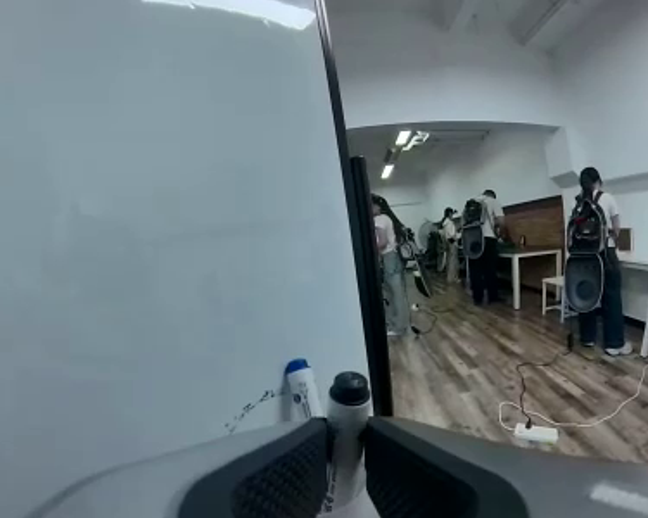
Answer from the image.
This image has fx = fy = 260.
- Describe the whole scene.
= A gripper at the bottom of the view is around a white marker with a black cap, next to another marker with a blue cap and in front of a whiteboard. On the right, several people wearing backpack-like gear stand near tables in a white-walled room. Cables and a white power strip lie on the wood-patterned floor.
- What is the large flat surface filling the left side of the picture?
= It is a whiteboard with a dark frame along its edge.
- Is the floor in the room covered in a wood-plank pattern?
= Yes, the floor has a wood-plank pattern.
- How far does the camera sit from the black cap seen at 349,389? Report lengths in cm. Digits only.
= 9.9
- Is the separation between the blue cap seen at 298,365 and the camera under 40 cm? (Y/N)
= Y
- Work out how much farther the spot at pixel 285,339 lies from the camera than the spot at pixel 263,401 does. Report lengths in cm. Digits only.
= 2.7
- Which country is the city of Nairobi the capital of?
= Nairobi is the capital of Kenya.
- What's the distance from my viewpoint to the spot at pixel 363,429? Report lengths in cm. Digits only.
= 9.4
